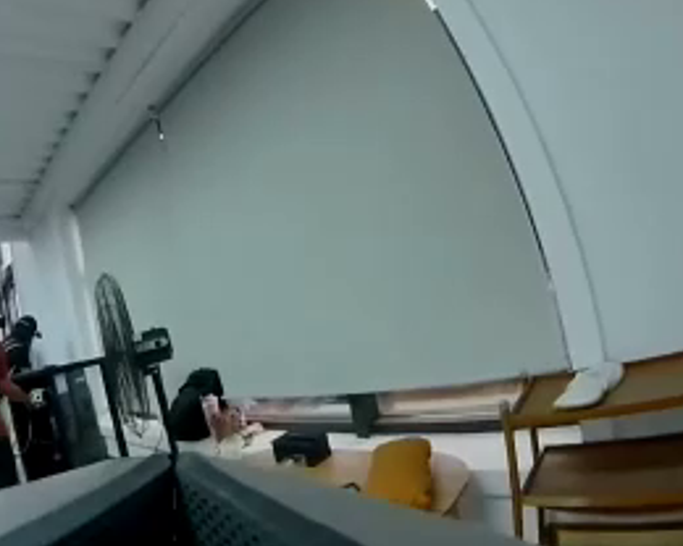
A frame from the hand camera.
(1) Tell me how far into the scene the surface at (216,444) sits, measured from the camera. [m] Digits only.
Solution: 1.921
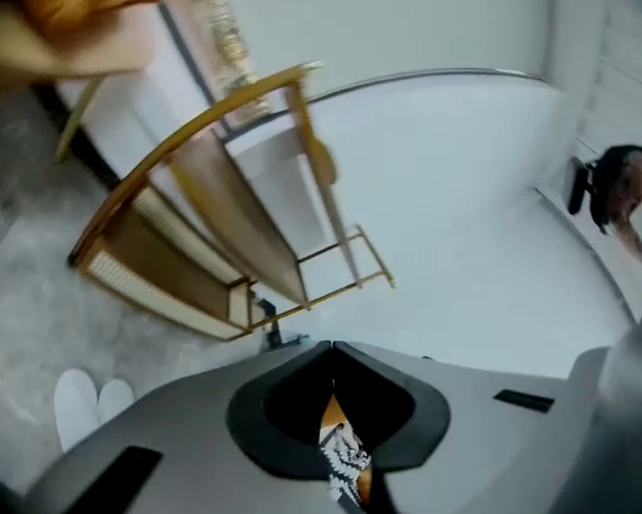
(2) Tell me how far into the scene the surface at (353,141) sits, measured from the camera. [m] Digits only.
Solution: 0.560
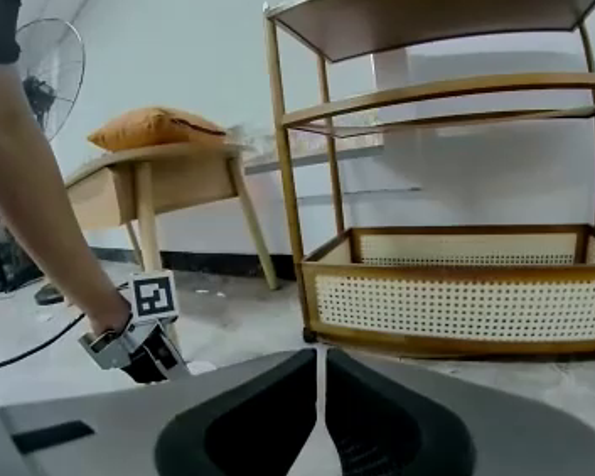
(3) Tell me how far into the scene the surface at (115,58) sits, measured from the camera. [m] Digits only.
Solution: 1.408
